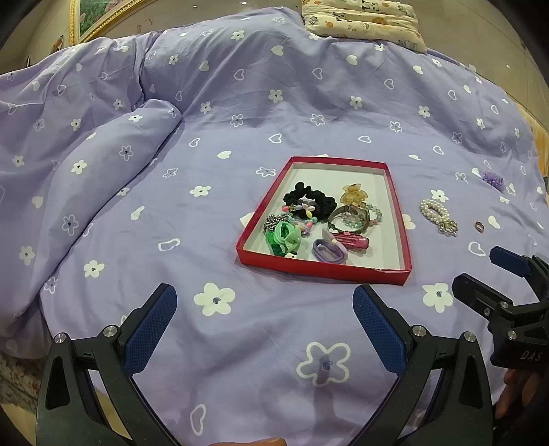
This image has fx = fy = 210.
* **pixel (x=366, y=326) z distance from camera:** 0.088 m
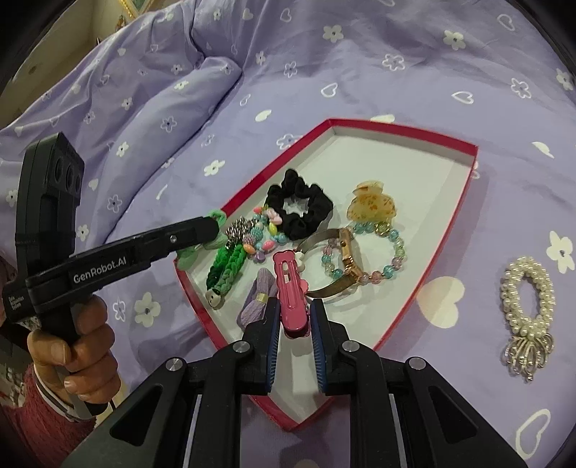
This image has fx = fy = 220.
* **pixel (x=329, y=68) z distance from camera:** 0.334 m
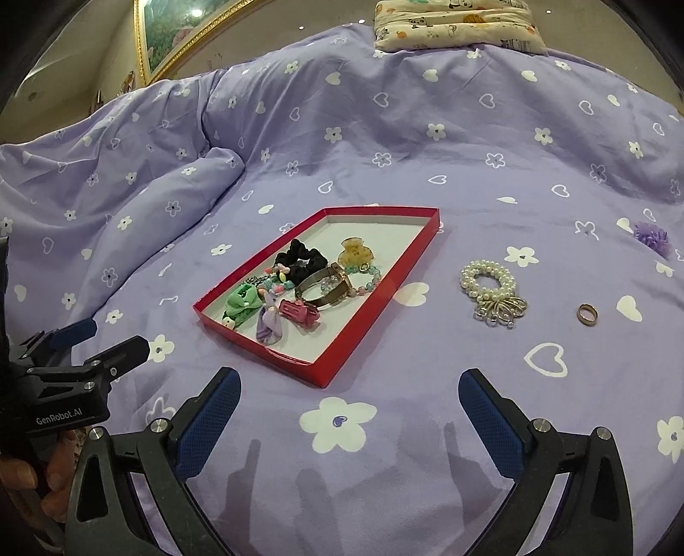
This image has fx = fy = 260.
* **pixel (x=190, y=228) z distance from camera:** 0.630 m
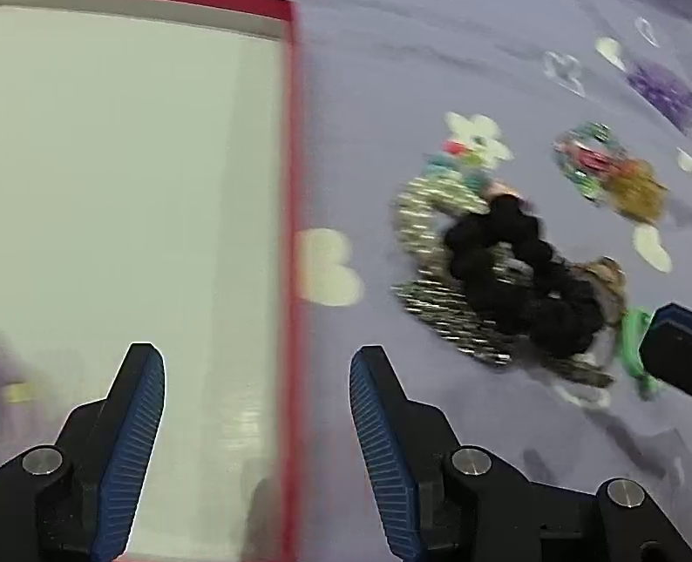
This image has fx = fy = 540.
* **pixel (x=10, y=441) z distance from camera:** 0.149 m
